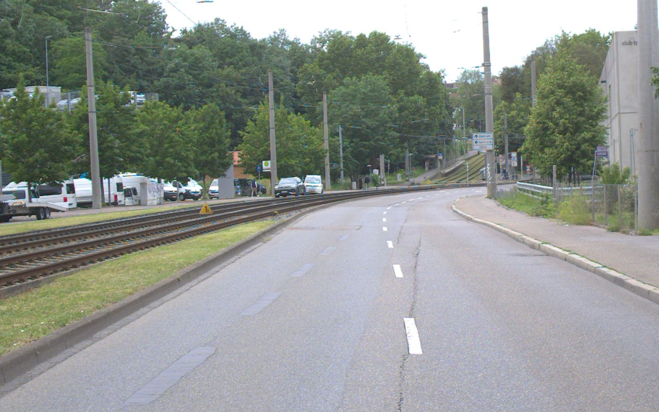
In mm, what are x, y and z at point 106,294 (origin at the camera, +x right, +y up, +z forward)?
(-2737, -1080, 17376)

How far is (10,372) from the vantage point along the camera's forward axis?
10.3 m

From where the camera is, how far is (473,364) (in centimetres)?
1146

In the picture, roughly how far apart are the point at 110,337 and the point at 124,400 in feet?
12.4

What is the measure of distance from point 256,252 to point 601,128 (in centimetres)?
3291

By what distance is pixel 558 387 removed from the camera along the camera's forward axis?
10.2 meters

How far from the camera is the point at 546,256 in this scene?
84.8 ft

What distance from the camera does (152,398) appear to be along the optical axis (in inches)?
382

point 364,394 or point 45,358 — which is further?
point 45,358

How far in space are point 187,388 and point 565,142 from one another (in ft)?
163

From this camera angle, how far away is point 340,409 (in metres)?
9.36

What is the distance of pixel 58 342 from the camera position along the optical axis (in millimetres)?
11826

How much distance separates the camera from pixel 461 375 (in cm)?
1075

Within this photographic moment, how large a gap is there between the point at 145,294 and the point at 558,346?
239 inches

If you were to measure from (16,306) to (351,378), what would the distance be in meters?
6.85

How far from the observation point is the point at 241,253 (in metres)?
26.0

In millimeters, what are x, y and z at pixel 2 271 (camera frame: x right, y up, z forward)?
(-5620, -1122, 24384)

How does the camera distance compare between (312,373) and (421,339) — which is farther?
(421,339)

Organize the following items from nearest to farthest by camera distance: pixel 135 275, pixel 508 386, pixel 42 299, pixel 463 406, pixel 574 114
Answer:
pixel 463 406 < pixel 508 386 < pixel 42 299 < pixel 135 275 < pixel 574 114

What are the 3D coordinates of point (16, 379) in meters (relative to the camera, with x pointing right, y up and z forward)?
(-2.29, -1.26, 10.38)

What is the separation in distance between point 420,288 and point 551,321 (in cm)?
431

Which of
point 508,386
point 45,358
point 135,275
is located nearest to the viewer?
point 508,386

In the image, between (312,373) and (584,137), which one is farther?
(584,137)
